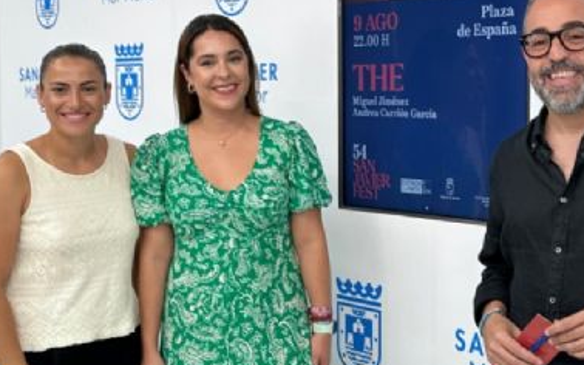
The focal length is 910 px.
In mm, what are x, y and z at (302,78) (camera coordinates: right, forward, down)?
(30, 2687, -308)

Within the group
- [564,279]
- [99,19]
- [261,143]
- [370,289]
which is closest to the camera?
[564,279]

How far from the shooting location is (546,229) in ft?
5.24

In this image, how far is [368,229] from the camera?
8.42ft

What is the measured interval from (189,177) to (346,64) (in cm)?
69

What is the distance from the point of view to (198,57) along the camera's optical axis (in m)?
2.10

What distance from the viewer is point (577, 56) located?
5.17ft

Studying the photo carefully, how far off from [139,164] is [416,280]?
2.65ft

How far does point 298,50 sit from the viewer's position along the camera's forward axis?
106 inches

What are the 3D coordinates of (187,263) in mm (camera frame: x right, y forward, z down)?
(-237, 2108, 185)

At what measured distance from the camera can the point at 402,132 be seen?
2.44 metres

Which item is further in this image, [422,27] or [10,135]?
[10,135]

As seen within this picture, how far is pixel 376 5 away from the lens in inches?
96.9

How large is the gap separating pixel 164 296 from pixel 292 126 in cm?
50

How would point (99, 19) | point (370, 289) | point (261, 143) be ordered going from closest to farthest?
point (261, 143) < point (370, 289) < point (99, 19)

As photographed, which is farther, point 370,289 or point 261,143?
point 370,289

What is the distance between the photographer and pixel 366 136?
8.32 feet

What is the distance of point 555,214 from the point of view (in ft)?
5.21

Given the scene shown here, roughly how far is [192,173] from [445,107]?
0.69m

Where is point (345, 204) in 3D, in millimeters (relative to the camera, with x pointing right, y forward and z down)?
(154, 2634, 65)

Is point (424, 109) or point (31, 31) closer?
point (424, 109)

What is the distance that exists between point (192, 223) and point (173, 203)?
6cm

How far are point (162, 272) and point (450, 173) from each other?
2.51 ft
